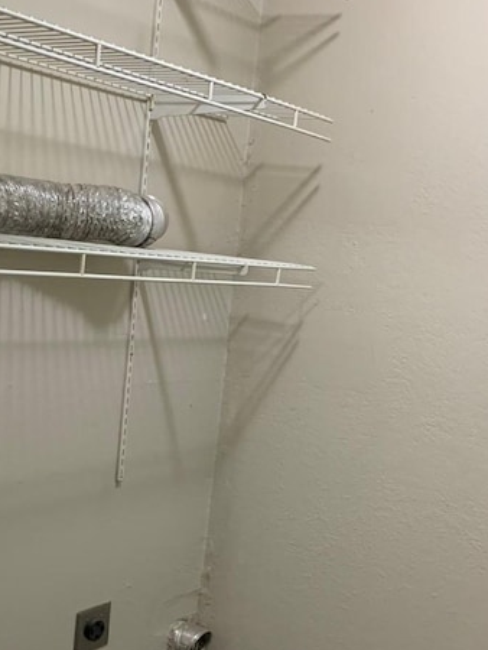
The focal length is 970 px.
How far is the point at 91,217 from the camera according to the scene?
163 cm

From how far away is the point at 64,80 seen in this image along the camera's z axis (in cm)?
173

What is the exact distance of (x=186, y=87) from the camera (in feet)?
6.39

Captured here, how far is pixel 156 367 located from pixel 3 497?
46 centimetres

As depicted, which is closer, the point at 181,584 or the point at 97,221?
the point at 97,221

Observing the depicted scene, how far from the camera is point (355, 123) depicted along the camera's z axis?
2.02 metres

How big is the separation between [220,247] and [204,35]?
0.43 m

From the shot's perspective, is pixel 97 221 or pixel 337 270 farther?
pixel 337 270

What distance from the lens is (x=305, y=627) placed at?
2.06 metres

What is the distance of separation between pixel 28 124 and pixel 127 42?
0.29 m

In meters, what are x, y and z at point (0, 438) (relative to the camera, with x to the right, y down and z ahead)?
(-0.42, 0.20, 1.67)

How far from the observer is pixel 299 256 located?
6.88 ft

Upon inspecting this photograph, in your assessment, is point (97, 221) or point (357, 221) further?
point (357, 221)

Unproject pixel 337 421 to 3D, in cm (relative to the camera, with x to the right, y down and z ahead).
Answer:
(20, 20, 202)

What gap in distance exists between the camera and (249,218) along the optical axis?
2180 millimetres

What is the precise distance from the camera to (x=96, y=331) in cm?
186

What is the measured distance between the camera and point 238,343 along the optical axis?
7.17 feet

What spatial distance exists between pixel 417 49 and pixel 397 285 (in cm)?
45

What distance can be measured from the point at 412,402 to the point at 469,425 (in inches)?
5.0

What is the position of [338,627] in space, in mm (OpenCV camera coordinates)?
(202, 644, 2007)

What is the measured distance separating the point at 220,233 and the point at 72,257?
1.52 ft
